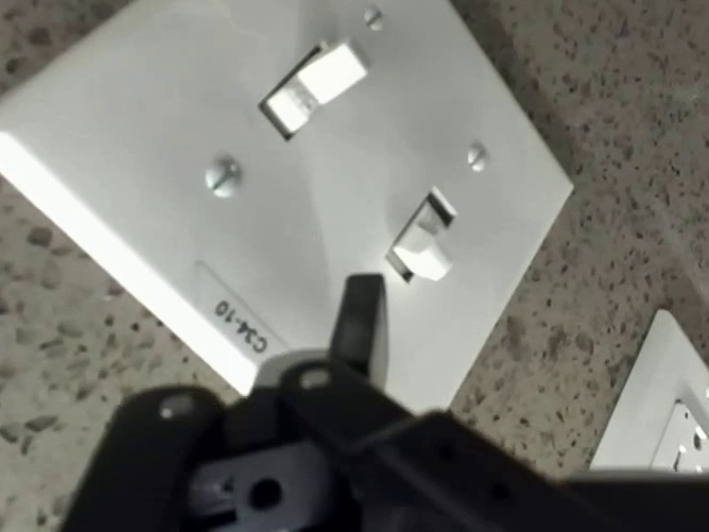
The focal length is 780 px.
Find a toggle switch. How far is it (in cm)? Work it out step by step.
Pixel: (330, 70)
Edges: (270, 119), (355, 49)
Span in pixels = √((355 − 270)² + (119 − 49)²) = 110 px
Real span ≈ 2.4 cm
Distance from the camera = focal length × real span / span in pixels = 780 × 2.4 / 110 = 17.0 cm
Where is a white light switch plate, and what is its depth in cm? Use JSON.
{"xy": [108, 134], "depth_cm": 14.4}
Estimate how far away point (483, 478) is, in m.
0.087
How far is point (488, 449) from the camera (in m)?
0.092
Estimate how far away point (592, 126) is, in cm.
25.7
